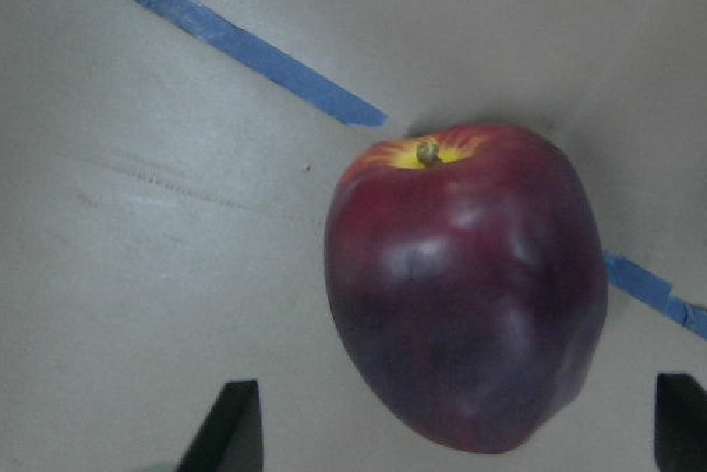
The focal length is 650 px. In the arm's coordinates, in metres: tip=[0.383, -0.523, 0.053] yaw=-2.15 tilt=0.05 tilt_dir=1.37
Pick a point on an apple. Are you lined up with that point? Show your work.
Apple: at (466, 275)
Where the gripper would land: (453, 391)
Error right in the picture: about 0.003 m
Error up in the picture: about 0.030 m
Picture right, in the arm's axes = (cos(yaw), sin(yaw)) = (cos(-2.15), sin(-2.15)) = (-0.547, -0.837)
Picture up, in the arm's axes = (-sin(yaw), cos(yaw)) = (0.837, -0.547)
Move = error right * picture right + error up * picture up = 0.003 * (-0.547, -0.837) + 0.030 * (0.837, -0.547) = (0.023, -0.019) m
New position = tip + move = (0.383, -0.523) + (0.023, -0.019) = (0.406, -0.542) m
Length of the move = sqrt(0.023^2 + (-0.019)^2) = 0.030 m
Lined up (within 0.02 m)? 0.030 >= 0.02, so no
